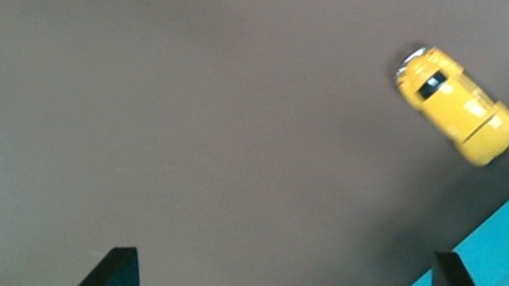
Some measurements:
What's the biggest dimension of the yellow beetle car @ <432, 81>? Maybe 0.102 metres.
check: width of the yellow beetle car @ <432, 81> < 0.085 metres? Yes
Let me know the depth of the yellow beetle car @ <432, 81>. Around 0.373 metres.
